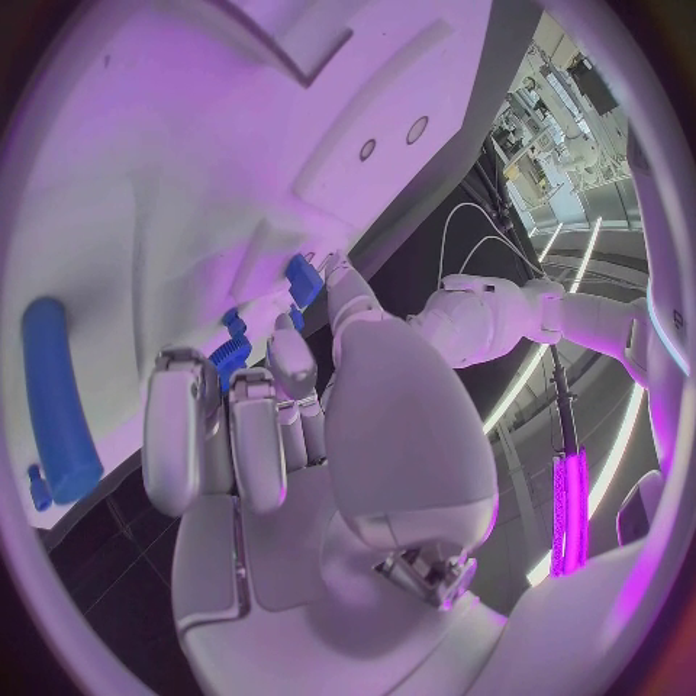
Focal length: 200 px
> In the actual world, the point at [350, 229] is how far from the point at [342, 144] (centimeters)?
10.5 centimeters
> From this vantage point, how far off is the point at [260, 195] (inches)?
3.0 inches
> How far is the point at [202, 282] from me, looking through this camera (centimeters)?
8.6 centimeters
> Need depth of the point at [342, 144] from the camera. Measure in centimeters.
7.6 centimeters
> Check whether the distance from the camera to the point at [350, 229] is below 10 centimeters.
no
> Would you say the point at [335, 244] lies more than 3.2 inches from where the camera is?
yes
